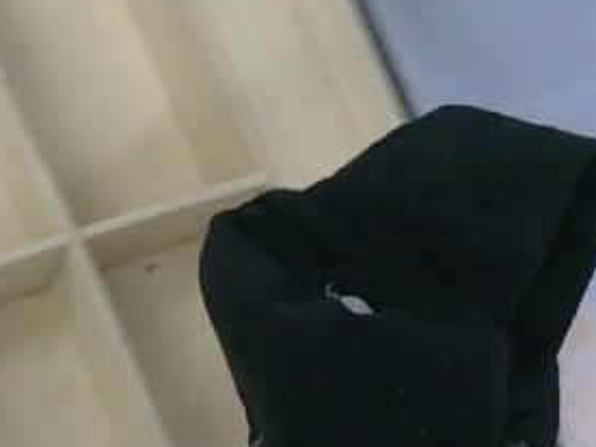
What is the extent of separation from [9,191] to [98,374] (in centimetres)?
5.9

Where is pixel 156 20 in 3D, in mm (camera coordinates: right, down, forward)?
(-42, -61, 302)

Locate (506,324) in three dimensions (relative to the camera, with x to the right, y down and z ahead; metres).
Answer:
(0.028, 0.014, 0.123)

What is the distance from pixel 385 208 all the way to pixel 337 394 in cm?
3.3

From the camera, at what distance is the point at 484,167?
0.131 m

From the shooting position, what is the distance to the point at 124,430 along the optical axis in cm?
27.1

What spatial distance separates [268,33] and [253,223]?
15.5 centimetres

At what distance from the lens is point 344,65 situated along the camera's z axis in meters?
0.283

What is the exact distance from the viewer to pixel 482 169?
0.429 ft

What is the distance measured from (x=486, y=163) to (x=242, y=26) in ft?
0.538

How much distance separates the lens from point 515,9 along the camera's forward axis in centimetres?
33.1

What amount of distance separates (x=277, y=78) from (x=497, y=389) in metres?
0.181

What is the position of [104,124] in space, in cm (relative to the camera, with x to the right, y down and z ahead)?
(-5.7, -2.9, 29.7)

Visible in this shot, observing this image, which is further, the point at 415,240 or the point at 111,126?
the point at 111,126

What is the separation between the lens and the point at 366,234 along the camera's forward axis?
0.441 ft

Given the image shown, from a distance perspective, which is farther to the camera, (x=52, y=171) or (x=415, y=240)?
(x=52, y=171)

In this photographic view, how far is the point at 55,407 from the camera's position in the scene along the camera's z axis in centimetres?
27.5

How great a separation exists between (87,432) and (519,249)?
18.5 centimetres

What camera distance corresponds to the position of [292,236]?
0.136 meters

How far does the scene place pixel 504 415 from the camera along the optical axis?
0.116 metres
